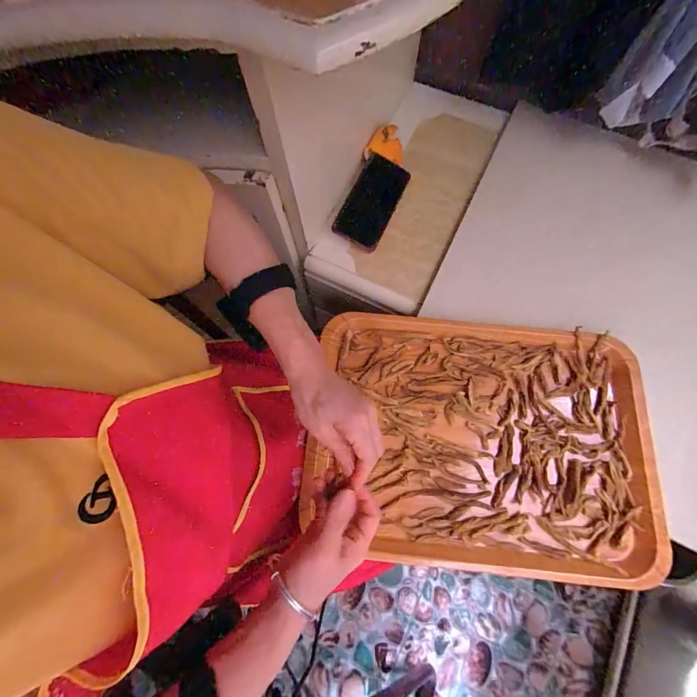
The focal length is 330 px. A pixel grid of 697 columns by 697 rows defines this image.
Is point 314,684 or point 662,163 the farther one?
point 314,684

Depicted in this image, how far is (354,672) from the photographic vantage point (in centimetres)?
71.8

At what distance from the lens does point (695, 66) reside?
1.422 ft

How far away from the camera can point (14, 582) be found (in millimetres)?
159

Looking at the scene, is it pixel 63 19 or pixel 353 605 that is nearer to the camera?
pixel 63 19

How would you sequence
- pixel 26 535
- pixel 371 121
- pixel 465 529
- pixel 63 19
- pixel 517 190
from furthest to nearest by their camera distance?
pixel 517 190 → pixel 371 121 → pixel 465 529 → pixel 63 19 → pixel 26 535

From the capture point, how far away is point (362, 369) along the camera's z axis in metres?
0.46

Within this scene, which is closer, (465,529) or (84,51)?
(84,51)

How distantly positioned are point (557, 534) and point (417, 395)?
23.0 centimetres

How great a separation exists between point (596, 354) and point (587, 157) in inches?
15.33

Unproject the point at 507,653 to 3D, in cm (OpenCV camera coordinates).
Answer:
(34.7, 66.5, 72.5)

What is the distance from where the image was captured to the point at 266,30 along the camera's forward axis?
233 mm

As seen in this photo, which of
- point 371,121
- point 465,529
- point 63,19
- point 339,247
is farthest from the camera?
point 371,121

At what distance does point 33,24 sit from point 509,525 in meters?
0.65

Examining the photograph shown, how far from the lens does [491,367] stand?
1.515ft

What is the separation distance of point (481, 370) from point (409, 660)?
69.5 cm

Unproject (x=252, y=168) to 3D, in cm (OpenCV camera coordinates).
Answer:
(-11.4, -21.3, 39.4)

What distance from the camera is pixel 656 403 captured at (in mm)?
876

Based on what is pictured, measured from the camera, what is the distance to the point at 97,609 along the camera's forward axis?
0.629 ft

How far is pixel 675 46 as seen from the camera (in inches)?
17.07

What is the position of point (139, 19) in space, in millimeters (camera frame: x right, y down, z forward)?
(-158, -249, 252)

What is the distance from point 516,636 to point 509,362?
26.95 inches

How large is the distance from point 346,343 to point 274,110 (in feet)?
0.90
